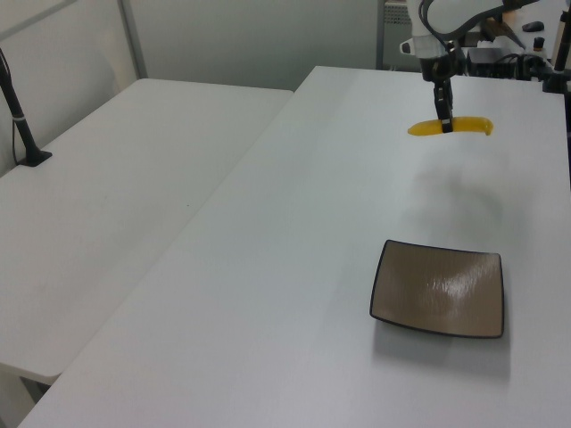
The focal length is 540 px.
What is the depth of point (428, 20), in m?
1.011
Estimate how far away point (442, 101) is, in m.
1.159
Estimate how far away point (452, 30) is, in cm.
99.6
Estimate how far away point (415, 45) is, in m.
1.156
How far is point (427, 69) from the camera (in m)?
1.165
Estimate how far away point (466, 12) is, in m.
0.968
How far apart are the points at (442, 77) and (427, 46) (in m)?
0.074
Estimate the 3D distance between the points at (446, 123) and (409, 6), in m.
0.269
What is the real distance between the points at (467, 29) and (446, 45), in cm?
13.4
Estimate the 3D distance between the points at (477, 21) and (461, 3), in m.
0.045
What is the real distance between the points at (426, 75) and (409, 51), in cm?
7.2
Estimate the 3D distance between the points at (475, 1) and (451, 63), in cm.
20.8
